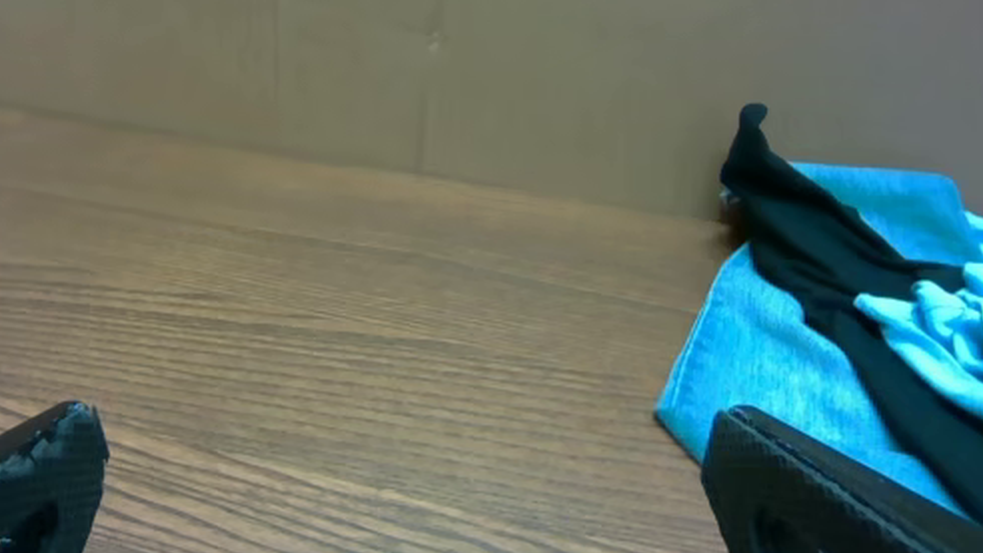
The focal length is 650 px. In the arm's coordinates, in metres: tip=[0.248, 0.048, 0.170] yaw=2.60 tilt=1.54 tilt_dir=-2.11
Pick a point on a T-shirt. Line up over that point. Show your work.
T-shirt: at (980, 334)
Where the gripper would land: below the picture
Gap right in the picture ~ 0.350 m
Gap up in the picture ~ 0.239 m
Picture right, in the arm's axes = (cos(yaw), sin(yaw)) = (cos(2.60), sin(2.60)) = (-0.857, 0.516)
Picture up, in the arm's axes = (-sin(yaw), cos(yaw)) = (-0.516, -0.857)
Move = gap right * picture right + gap up * picture up = 0.350 * (-0.857, 0.516) + 0.239 * (-0.516, -0.857) = (-0.423, -0.024) m
Goal = tip + move = (0.248, 0.048) + (-0.423, -0.024) = (-0.175, 0.024) m
Distance to move = sqrt((-0.423)**2 + (-0.024)**2) = 0.424 m
Lined up already (within 0.02 m)? 0.424 >= 0.02, so no
